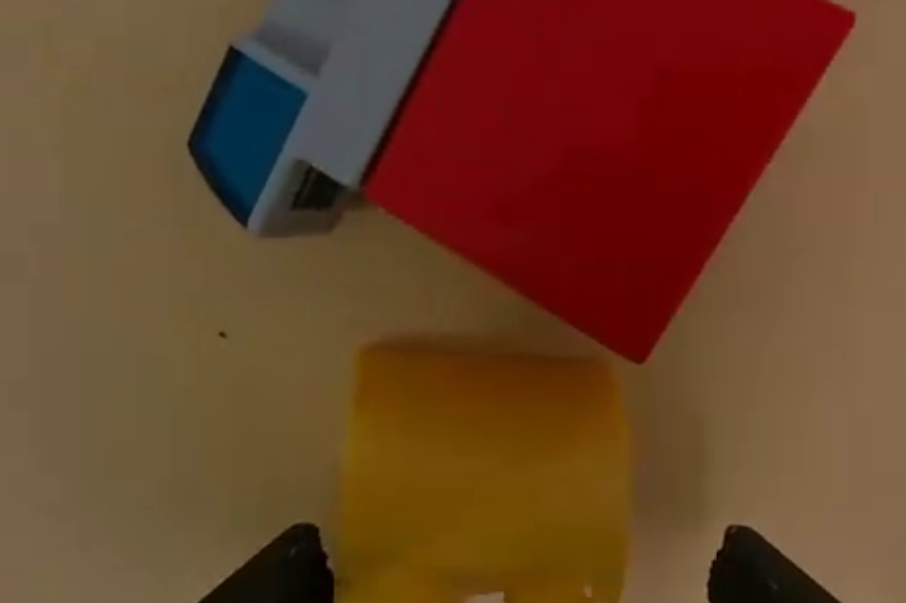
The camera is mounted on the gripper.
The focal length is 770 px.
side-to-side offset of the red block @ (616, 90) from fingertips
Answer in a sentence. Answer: I need to move sideways to line up with the red block @ (616, 90), and the move is 0.8cm right.
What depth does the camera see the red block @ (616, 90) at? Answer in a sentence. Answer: Looking through the camera, the red block @ (616, 90) is about 6.4cm away.
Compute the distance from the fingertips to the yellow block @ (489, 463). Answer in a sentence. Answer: Measured from the fingertips, the yellow block @ (489, 463) is 1.9cm away.
